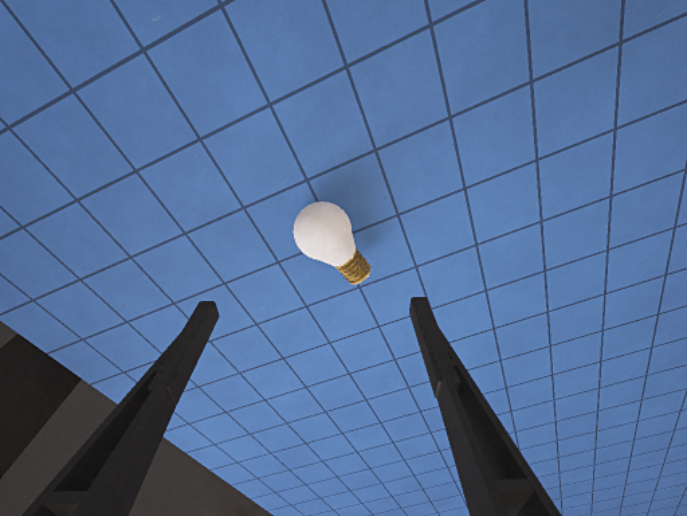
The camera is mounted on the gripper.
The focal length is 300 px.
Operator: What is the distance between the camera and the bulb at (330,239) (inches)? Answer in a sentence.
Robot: From the viewpoint of this photo, the bulb at (330,239) is 5.9in away.
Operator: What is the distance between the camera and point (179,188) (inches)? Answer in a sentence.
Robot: From the viewpoint of this photo, point (179,188) is 6.5in away.
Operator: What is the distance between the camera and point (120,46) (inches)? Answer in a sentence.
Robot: From the viewpoint of this photo, point (120,46) is 5.2in away.
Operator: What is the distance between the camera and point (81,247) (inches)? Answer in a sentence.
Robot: From the viewpoint of this photo, point (81,247) is 7.1in away.
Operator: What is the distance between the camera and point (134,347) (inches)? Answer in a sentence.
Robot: From the viewpoint of this photo, point (134,347) is 8.9in away.
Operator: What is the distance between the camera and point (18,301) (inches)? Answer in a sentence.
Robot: From the viewpoint of this photo, point (18,301) is 7.8in away.
